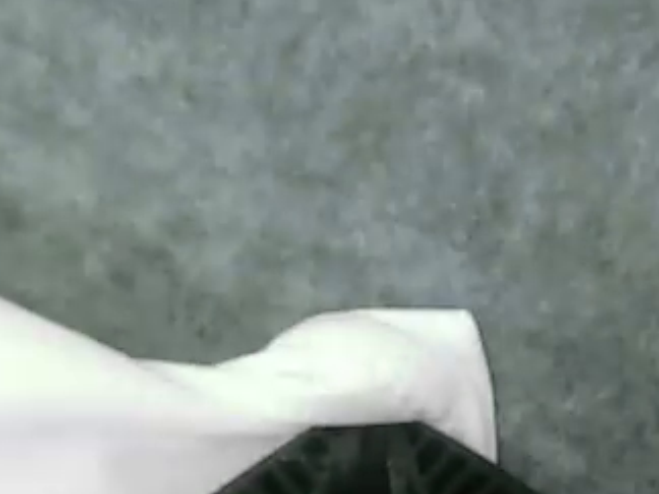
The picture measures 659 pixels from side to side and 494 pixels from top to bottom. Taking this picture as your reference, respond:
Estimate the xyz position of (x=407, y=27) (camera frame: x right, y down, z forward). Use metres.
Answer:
(0.009, -0.025, 0.107)

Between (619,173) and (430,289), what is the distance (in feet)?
0.090

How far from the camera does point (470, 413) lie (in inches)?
4.66

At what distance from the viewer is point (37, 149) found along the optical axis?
117 millimetres

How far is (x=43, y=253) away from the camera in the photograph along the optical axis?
0.395 feet

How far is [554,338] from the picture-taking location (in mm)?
116

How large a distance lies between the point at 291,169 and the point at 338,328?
0.021 meters

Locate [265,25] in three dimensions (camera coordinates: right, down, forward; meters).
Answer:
(-0.007, -0.025, 0.109)

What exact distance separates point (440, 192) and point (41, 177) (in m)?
0.048

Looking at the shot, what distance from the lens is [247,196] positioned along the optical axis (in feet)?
0.379

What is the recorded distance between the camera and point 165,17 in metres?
0.111

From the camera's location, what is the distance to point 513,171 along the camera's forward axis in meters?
0.110

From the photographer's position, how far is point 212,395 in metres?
0.119

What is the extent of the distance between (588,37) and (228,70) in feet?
0.137

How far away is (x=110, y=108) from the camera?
11.4 centimetres

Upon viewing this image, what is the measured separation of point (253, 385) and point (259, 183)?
2.6 cm

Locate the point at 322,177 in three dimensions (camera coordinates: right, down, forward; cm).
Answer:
(-0.1, -0.8, 11.4)

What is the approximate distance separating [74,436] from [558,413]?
0.205 ft
